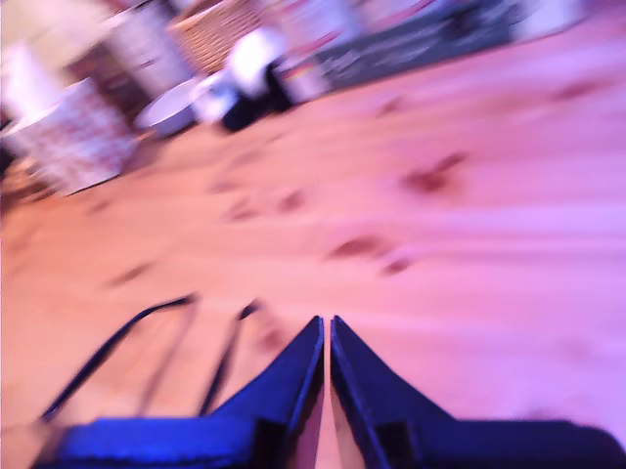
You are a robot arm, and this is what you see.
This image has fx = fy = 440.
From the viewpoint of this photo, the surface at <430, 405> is 3.3in away.
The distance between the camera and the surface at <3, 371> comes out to 18.1in.
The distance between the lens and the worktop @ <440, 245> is 11.8in.
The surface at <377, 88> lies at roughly 19.5in from the camera.
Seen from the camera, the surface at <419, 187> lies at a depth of 13.8in.
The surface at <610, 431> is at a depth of 7.4in.
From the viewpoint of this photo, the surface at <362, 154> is 16.5in away.
